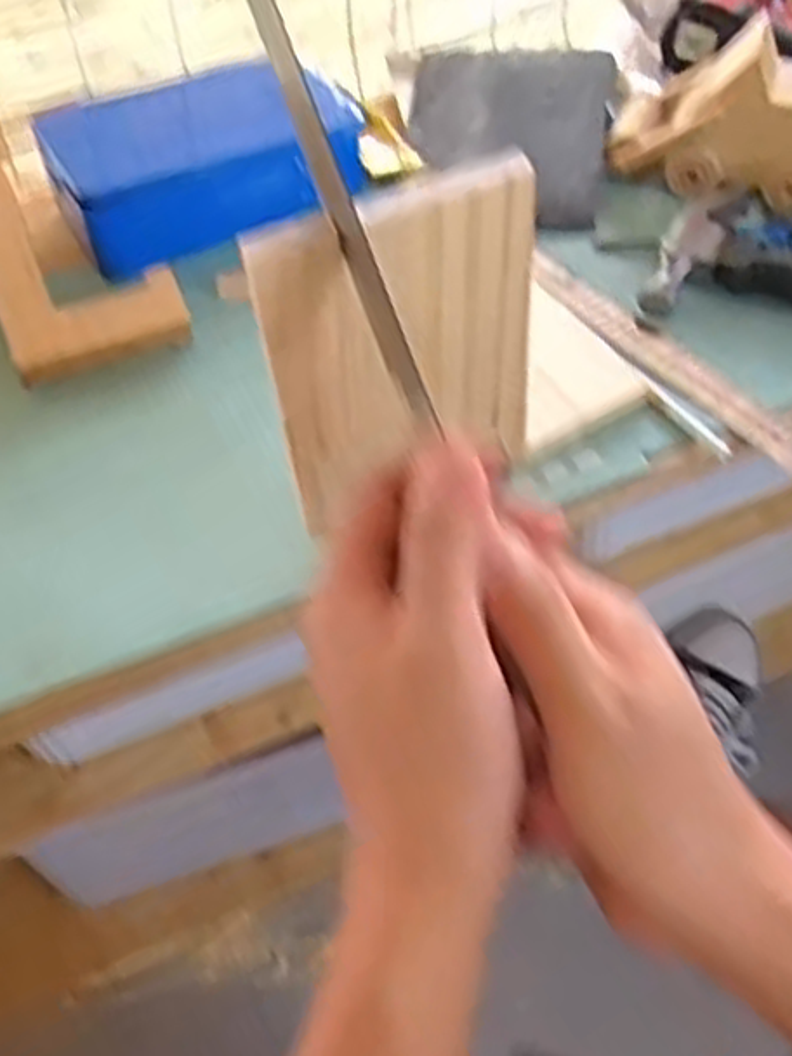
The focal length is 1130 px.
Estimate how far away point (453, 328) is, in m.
0.406
